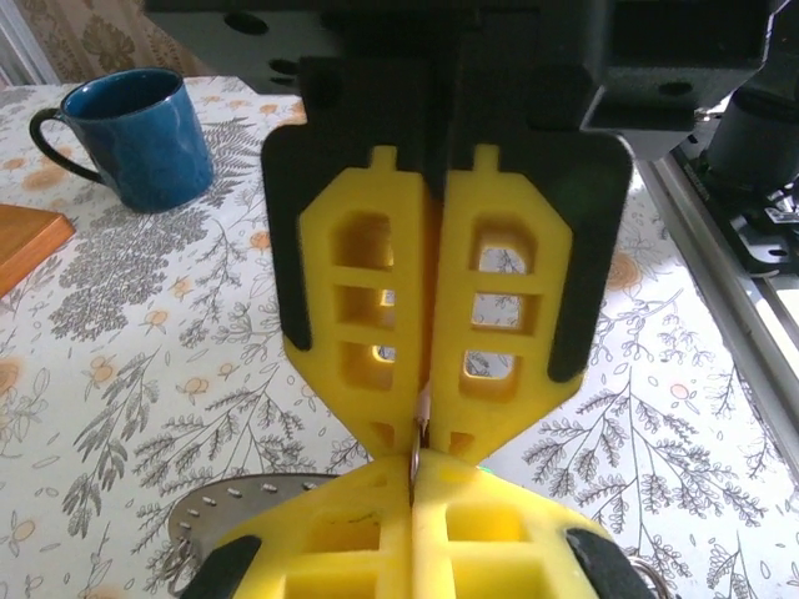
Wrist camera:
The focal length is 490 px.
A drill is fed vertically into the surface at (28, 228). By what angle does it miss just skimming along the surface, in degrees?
88°.
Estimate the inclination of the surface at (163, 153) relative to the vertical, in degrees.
7°.
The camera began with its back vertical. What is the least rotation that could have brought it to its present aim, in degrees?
47°.
